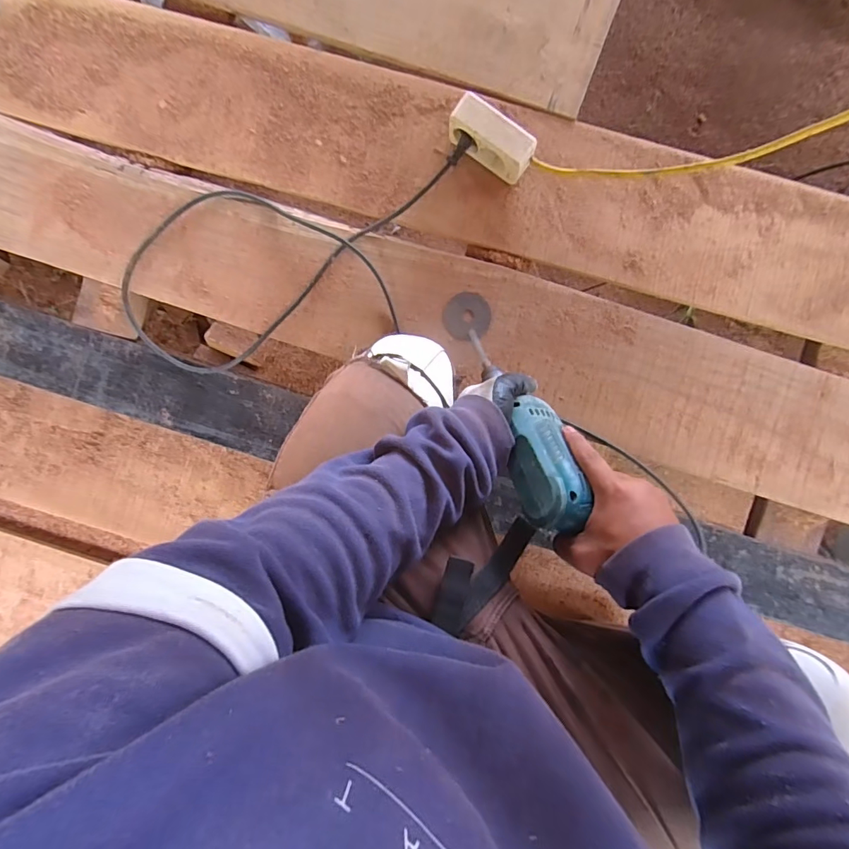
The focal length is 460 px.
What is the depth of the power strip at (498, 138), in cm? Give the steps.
Opposite edges: (452, 110), (528, 167)
Physical size ≈ 12.0 cm
Apparent size = √((528 - 452)² + (167 - 110)²) = 95 px
Distance from the camera = focal length × physical size / apparent size = 460 × 12.0 / 95 = 58.1 cm
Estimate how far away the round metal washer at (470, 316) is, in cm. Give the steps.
Opposite edges: (442, 316), (492, 316)
Physical size ≈ 6.6 cm
Apparent size = 492 - 442 = 50 px
Distance from the camera = focal length × physical size / apparent size = 460 × 6.6 / 50 = 60.7 cm
